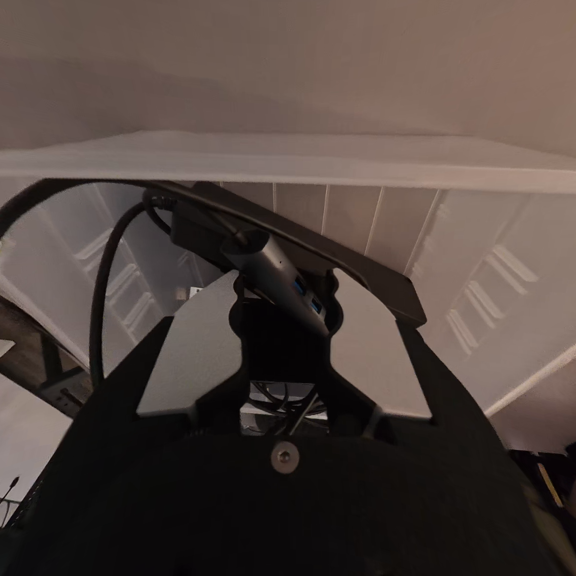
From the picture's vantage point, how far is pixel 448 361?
0.500 feet

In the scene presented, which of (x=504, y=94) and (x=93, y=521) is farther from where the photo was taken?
(x=504, y=94)

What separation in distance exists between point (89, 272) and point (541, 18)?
23.0cm

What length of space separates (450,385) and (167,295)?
6.95 inches

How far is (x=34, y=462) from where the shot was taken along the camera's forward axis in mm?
2062

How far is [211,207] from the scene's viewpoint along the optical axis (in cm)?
9.4

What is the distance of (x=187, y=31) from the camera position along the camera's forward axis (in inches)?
4.46

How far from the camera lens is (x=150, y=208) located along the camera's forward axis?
0.116 m

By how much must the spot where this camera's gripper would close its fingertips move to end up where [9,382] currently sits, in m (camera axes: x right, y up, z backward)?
(-2.279, -0.785, -1.832)

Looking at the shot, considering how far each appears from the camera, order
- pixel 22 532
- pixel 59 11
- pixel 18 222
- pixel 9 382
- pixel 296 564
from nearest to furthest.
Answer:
pixel 296 564 < pixel 18 222 < pixel 59 11 < pixel 22 532 < pixel 9 382

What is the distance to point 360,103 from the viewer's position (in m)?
0.127

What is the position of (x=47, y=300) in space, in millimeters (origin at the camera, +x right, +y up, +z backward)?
(-99, -5, -100)

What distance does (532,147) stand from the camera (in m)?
0.134

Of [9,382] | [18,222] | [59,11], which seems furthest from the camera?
[9,382]

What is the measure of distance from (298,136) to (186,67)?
2.60 inches

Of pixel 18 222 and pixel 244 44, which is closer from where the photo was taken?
pixel 18 222

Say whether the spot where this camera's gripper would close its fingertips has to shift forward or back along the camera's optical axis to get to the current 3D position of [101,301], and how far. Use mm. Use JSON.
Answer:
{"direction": "back", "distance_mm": 25}

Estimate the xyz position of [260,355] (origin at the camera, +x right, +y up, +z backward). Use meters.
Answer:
(-0.020, -0.050, -0.176)

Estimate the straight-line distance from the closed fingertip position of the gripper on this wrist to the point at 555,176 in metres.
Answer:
0.110

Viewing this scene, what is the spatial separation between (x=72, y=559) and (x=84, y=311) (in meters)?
0.107

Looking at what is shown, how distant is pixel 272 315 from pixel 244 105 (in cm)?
14.1

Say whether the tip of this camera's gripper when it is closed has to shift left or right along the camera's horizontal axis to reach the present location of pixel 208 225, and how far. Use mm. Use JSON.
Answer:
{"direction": "left", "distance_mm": 37}

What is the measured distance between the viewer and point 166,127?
14.0 centimetres

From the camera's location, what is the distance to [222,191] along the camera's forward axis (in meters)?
0.127

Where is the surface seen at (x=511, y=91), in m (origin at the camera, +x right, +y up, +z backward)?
(0.110, 0.096, -0.119)

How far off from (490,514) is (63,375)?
157.5cm

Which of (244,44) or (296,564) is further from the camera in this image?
(244,44)
